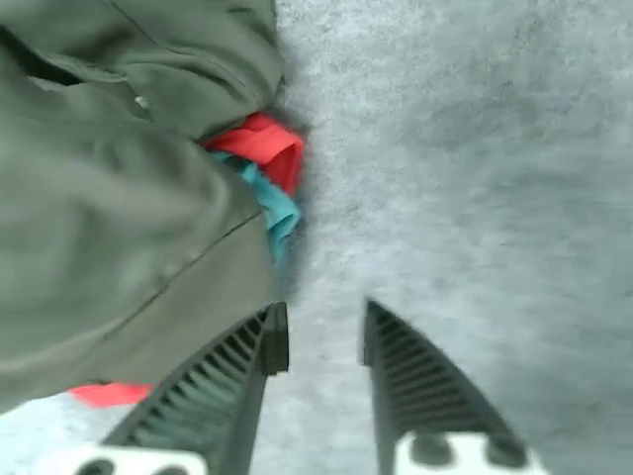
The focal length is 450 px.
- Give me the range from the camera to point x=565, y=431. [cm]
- ~24.5 centimeters
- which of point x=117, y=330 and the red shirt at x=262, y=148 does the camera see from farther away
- the red shirt at x=262, y=148
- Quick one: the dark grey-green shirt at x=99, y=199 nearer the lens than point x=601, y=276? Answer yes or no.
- yes
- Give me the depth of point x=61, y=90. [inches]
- ~6.4 inches
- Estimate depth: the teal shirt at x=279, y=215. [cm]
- ~22.9 centimeters
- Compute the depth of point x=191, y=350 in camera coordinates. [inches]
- ~8.5 inches
